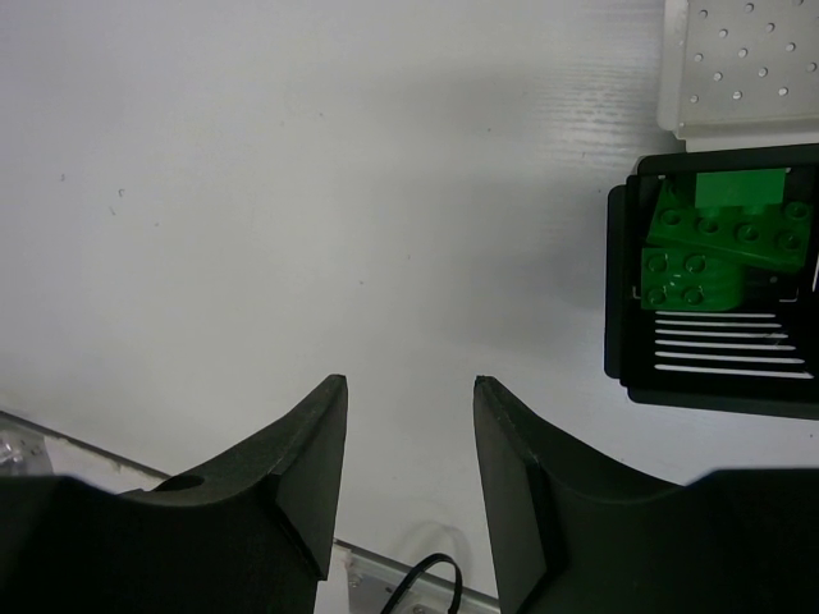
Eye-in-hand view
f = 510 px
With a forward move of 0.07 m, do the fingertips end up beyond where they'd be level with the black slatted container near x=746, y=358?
Yes

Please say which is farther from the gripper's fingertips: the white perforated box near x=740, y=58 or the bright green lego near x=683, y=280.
The white perforated box

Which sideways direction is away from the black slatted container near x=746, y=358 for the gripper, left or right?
Left

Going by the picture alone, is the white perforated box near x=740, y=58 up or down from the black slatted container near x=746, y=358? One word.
Up

